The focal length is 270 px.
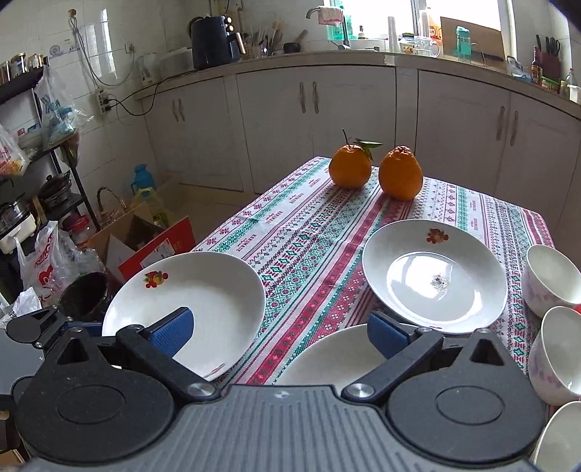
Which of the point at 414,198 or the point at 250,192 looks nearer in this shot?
the point at 414,198

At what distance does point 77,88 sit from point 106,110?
0.274 meters

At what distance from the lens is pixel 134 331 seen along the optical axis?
87 mm

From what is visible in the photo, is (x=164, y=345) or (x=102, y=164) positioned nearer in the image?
(x=164, y=345)

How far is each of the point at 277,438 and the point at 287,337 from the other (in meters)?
0.219

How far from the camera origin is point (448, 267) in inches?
11.72

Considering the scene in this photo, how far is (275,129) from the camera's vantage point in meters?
1.207

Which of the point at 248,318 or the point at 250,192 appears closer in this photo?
the point at 248,318

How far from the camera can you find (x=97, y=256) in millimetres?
932

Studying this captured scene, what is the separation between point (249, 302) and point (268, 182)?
4.033ft

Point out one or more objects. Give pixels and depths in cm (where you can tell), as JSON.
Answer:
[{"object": "plates", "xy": [435, 279], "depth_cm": 28.8}, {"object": "rack", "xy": [32, 174]}]

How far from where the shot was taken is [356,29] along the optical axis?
1.118 metres

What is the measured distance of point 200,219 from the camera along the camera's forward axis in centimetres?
156.0

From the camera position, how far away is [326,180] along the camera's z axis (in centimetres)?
52.1

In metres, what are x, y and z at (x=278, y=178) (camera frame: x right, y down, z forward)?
(-0.016, -0.369, 1.379)

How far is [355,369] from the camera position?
0.212 metres

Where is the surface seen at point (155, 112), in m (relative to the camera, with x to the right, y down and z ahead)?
(-0.835, -0.909, 1.480)

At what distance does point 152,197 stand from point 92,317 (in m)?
0.718
